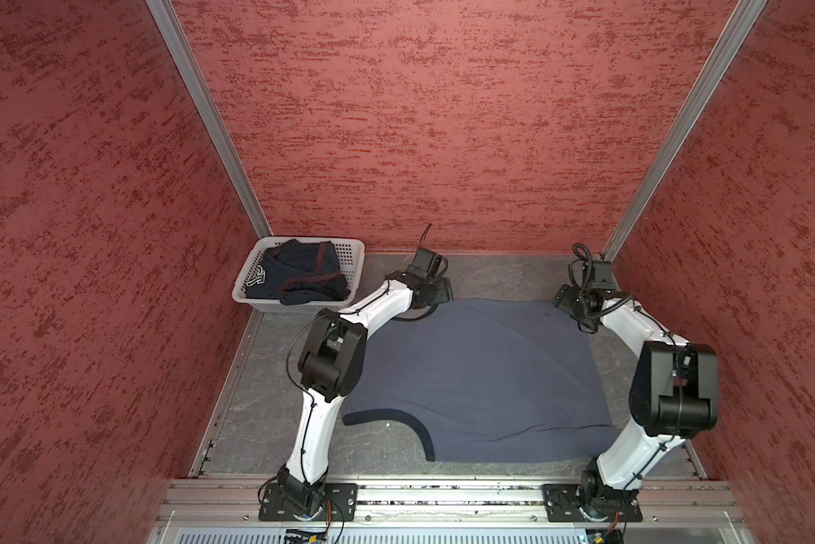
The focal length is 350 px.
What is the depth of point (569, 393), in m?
0.931
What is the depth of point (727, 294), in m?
0.788
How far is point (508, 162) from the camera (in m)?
0.991
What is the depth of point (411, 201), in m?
1.097
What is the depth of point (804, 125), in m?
0.631
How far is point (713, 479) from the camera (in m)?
0.822
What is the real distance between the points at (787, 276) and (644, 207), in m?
0.491
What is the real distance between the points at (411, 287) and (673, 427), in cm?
49.2
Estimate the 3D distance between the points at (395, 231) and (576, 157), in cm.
59.5
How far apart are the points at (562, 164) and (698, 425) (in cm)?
74.4
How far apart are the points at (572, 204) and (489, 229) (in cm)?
27.0
